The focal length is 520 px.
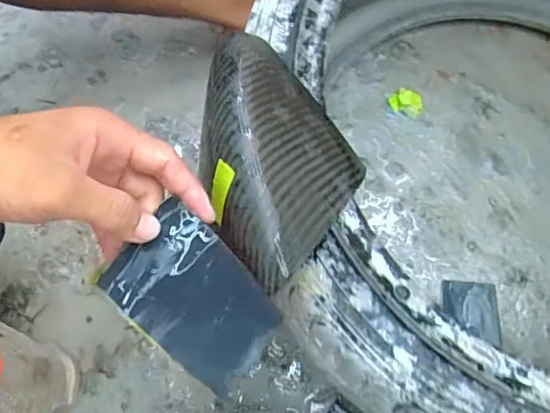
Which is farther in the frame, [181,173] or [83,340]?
[83,340]

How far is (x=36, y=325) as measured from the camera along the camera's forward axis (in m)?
0.572

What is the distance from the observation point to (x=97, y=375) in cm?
55.3

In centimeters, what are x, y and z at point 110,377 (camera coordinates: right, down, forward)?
(-17.5, 18.3, 55.5)

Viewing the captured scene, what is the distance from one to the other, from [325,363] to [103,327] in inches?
11.42

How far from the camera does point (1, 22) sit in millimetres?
679

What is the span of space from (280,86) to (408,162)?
0.983ft

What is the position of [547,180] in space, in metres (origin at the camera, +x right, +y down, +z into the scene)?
(0.324, -0.031, 0.619)

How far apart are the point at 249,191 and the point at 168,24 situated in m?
0.412

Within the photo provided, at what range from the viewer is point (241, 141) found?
1.132 feet

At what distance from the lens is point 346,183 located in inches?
14.94

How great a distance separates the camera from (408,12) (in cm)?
65.9

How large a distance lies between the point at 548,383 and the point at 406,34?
1.541ft

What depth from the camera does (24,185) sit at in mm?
250

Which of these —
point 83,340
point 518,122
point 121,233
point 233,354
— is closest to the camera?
point 121,233

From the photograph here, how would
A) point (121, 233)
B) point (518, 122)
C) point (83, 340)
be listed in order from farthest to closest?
point (518, 122) → point (83, 340) → point (121, 233)

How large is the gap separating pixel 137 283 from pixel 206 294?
41 millimetres

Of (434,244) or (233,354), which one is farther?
(434,244)

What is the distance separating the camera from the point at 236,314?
1.084ft

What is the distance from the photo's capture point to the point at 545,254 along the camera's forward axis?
1.942ft

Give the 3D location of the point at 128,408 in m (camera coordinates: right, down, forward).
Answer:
(-0.154, 0.212, 0.546)

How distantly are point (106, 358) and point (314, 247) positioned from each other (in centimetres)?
32.1
